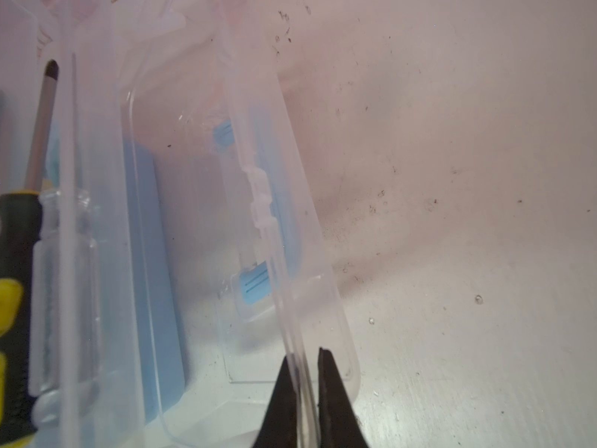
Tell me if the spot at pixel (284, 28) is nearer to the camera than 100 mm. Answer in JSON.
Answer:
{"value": false}
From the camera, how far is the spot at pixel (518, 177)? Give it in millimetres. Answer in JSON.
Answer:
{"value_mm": 183}
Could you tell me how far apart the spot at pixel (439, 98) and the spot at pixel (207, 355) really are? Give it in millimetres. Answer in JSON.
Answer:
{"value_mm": 294}
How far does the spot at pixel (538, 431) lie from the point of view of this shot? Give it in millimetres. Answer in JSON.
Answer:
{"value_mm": 159}
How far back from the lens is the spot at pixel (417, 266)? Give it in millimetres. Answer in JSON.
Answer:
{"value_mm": 194}
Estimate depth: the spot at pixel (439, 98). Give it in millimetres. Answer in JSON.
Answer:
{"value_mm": 208}
